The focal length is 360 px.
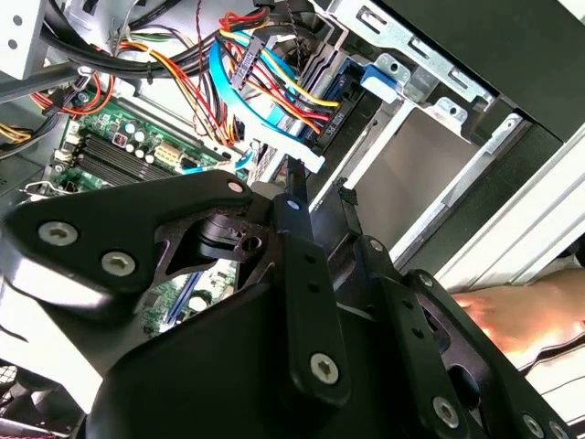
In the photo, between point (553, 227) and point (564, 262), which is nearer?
point (553, 227)

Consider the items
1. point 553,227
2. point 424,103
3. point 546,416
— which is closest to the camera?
point 546,416

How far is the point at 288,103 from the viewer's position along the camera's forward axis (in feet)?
0.55

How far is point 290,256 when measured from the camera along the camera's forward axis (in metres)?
0.09

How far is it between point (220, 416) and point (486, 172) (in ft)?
0.54

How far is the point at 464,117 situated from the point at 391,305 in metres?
0.12

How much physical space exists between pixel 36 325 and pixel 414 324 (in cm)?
8.0

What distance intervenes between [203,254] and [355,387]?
0.06m

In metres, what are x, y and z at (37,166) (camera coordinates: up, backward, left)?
(0.047, -0.332, 0.236)

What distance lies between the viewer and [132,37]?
270 mm

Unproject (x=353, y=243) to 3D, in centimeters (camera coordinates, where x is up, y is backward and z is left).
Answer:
(-0.9, -13.1, -2.2)

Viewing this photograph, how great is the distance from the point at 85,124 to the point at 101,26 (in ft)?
0.33

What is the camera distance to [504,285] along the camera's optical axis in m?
0.43

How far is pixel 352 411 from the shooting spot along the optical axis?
0.218 feet

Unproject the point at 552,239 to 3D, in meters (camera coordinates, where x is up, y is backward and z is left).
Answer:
(-0.024, -0.399, -0.291)

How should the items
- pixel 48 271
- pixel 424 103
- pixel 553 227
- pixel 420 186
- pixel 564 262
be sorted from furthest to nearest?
pixel 564 262
pixel 553 227
pixel 420 186
pixel 424 103
pixel 48 271

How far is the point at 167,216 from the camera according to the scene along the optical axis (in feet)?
0.28

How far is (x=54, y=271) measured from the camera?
6.1cm

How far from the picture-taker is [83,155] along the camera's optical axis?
0.32 metres

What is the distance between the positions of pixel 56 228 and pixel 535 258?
476 mm

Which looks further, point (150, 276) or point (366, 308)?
point (366, 308)

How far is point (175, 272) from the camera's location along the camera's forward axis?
0.327 feet

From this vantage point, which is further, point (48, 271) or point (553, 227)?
point (553, 227)
